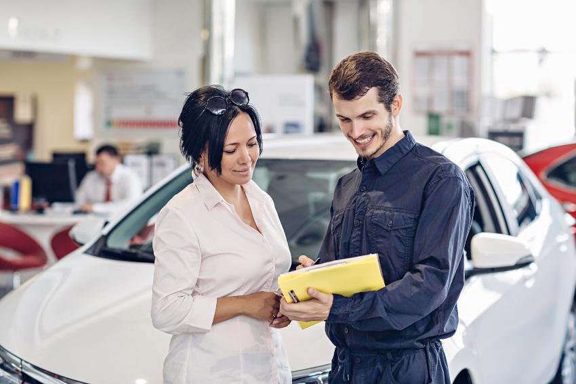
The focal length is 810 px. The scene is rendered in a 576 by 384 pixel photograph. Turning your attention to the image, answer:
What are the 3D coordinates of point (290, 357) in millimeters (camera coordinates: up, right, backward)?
(-428, 6, -2109)

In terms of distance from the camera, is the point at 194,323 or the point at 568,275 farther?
the point at 568,275

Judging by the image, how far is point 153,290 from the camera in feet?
5.80

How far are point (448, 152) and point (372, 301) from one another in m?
1.25

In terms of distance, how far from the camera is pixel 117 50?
8.17 meters

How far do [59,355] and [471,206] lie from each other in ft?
3.83

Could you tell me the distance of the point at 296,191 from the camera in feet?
9.70

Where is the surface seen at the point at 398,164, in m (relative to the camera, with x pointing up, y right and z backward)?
(0.06, 0.24, -1.78)

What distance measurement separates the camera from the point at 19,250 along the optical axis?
6.26m

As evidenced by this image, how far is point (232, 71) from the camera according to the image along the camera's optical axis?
8.09 metres

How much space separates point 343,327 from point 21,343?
1.00 meters

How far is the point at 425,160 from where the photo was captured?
177 centimetres

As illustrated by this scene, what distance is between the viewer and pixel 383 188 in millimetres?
1773

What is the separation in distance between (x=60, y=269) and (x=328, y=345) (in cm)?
112

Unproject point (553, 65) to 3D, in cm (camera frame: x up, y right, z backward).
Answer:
(146, 306, -938)

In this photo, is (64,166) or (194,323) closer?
(194,323)

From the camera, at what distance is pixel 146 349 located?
2143mm

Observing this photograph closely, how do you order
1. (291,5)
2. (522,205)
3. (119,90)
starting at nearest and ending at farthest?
(522,205) < (119,90) < (291,5)

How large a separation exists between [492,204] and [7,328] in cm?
176

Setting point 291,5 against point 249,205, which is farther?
point 291,5

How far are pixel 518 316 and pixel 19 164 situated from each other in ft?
32.7

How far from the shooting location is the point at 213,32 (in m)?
7.99

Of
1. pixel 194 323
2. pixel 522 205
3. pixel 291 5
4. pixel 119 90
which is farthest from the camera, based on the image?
pixel 291 5
